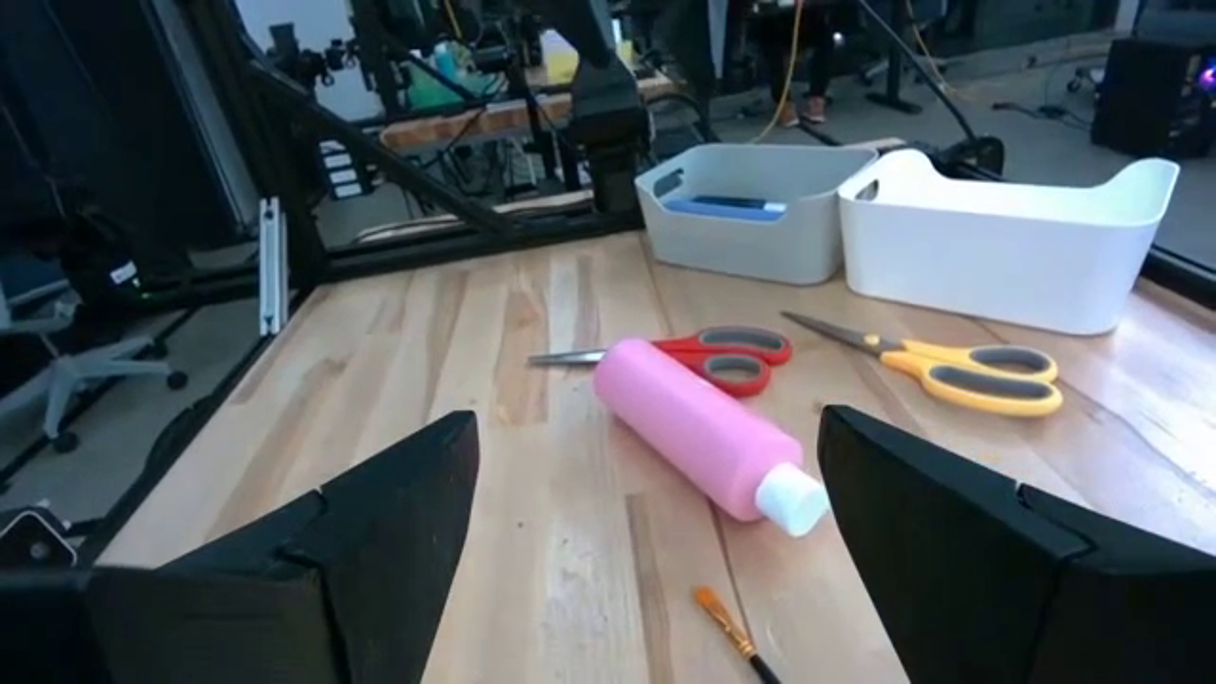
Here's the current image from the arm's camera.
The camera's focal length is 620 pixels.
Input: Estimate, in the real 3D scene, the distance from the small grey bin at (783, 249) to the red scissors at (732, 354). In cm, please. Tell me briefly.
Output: Somewhere around 13.0 cm.
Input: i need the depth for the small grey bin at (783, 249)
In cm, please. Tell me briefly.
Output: 51.3 cm.
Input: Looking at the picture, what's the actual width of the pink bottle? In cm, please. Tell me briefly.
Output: Somewhere near 4.8 cm.
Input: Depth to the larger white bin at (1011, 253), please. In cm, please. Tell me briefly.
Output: The camera is 40.1 cm from the larger white bin at (1011, 253).
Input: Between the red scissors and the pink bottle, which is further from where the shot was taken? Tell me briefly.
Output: The red scissors is further.
